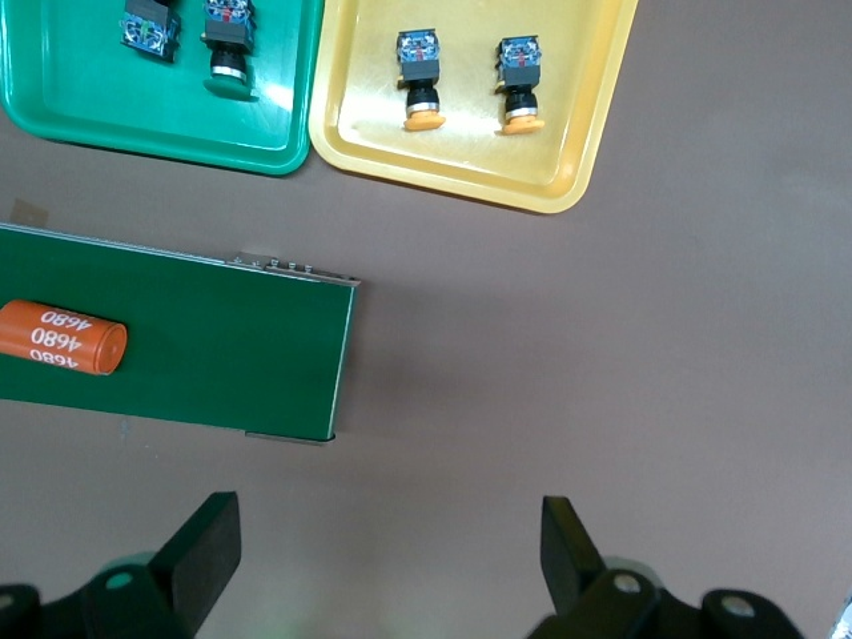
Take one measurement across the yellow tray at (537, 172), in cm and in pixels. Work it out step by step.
True span: about 26.5 cm
Edges: (317, 68), (607, 109)
Span in pixels = sqrt((607 - 317)^2 + (109 - 68)^2) = 293 px
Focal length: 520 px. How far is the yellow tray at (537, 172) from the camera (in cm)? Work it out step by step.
Depth = focal length * true span / span in pixels = 520 * 26.5 / 293 = 47.0 cm
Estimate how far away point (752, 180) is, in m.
0.534
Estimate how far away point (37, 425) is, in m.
0.524
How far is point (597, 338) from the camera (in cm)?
56.1
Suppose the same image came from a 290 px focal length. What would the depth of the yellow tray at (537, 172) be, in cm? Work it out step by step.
Depth = focal length * true span / span in pixels = 290 * 26.5 / 293 = 26.2 cm
